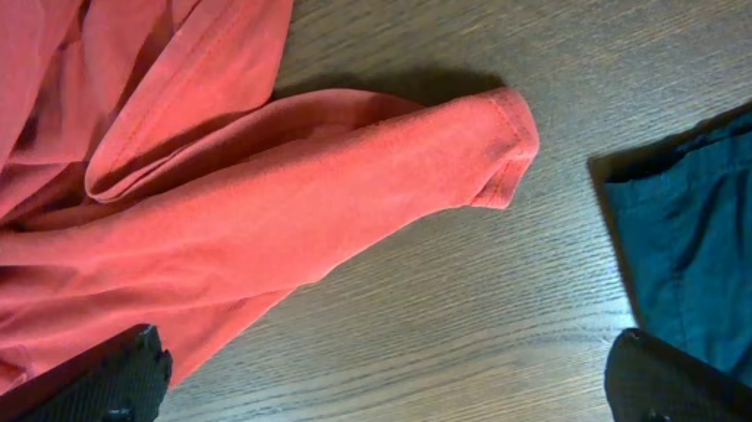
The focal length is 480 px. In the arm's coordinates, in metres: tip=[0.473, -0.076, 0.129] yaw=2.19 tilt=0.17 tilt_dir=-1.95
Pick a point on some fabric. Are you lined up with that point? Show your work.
Fabric: pixel (736, 208)
Spot straight below the gripper: (412, 182)
Offset right in the image: about 0.141 m
Offset up in the image: about -0.009 m
Image right, in the arm's axes = (cos(yaw), sin(yaw)) = (cos(2.19), sin(2.19)) = (-0.580, 0.814)
Image up, in the arm's axes = (-sin(yaw), cos(yaw)) = (-0.814, -0.580)
Move = offset right * image right + offset up * image up = 0.141 * (-0.580, 0.814) + (-0.009) * (-0.814, -0.580) = (-0.074, 0.120) m
Goal = tip + move = (0.473, -0.076) + (-0.074, 0.120) = (0.399, 0.044) m
Distance to move = sqrt((-0.074)^2 + 0.120^2) = 0.141 m
Lined up (within 0.02 m)? 0.141 >= 0.02, so no
